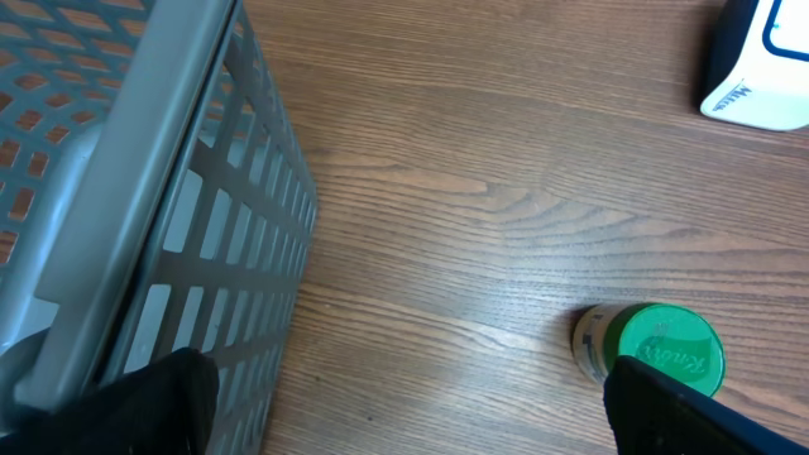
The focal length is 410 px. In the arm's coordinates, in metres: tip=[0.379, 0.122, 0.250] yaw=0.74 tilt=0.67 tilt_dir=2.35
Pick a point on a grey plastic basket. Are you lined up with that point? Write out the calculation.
Grey plastic basket: pixel (158, 201)
Where the gripper would land if lowered straight down: (413, 333)
Offset right in the image ≈ -0.053 m
Offset up in the image ≈ 0.037 m
Image right, in the arm's axes = (cos(yaw), sin(yaw)) = (cos(0.74), sin(0.74)) = (0.738, 0.674)
Image up, in the arm's axes = (-sin(yaw), cos(yaw)) = (-0.674, 0.738)
Move = offset right · image right + offset up · image up = -0.053 · (0.738, 0.674) + 0.037 · (-0.674, 0.738) = (-0.064, -0.008) m
Goal = tip + move = (0.379, 0.122) + (-0.064, -0.008) = (0.315, 0.114) m
Length of the move = √((-0.064)² + (-0.008)²) = 0.064 m
Lined up (within 0.02 m)? 0.064 ≥ 0.02, so no
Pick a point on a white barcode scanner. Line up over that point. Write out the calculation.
White barcode scanner: pixel (756, 82)
Where the gripper would land if lowered straight down: (413, 333)
Offset right in the image ≈ 0.271 m
Offset up in the image ≈ 0.196 m
Image right, in the arm's axes = (cos(yaw), sin(yaw)) = (cos(0.74), sin(0.74)) = (0.738, 0.674)
Image up, in the arm's axes = (-sin(yaw), cos(yaw)) = (-0.674, 0.738)
Move = offset right · image right + offset up · image up = 0.271 · (0.738, 0.674) + 0.196 · (-0.674, 0.738) = (0.068, 0.327) m
Goal = tip + move = (0.379, 0.122) + (0.068, 0.327) = (0.447, 0.449) m
Length of the move = √(0.068² + 0.327²) = 0.334 m
Lined up to begin with (within 0.02 m)? 0.334 ≥ 0.02, so no
